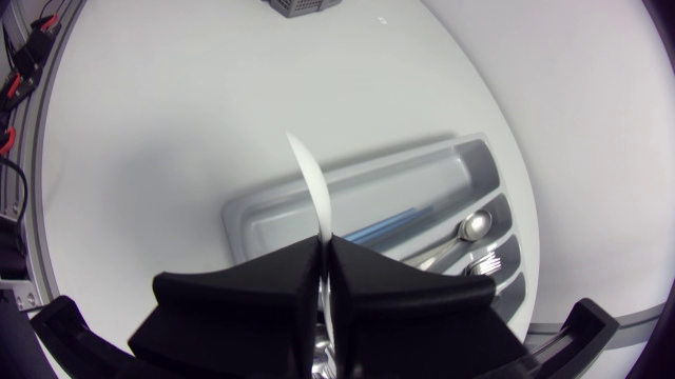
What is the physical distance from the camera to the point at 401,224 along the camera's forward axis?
265mm

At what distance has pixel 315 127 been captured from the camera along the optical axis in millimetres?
269

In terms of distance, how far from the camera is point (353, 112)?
0.296m

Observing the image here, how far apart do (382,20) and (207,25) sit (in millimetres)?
333

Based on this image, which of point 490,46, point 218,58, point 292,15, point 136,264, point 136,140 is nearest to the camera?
point 136,264

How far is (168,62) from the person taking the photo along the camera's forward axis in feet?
0.747

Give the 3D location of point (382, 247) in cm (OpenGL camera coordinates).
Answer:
(5.2, -6.8, -21.9)

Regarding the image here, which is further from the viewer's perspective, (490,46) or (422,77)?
(490,46)

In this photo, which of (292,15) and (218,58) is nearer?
(218,58)

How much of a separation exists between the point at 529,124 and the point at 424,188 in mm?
431

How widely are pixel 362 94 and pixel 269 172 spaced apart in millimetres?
169

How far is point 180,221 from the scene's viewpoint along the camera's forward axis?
0.626ft

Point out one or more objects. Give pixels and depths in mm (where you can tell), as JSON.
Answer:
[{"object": "organizer", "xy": [265, 215], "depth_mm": 215}, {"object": "thin white utensil", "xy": [313, 183]}]

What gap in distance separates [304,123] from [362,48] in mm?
186

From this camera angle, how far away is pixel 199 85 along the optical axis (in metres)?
0.235

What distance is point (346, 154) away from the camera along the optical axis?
0.894 feet

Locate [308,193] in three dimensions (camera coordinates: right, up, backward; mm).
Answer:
(-17, -14, -212)

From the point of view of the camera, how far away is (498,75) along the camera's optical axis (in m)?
0.464
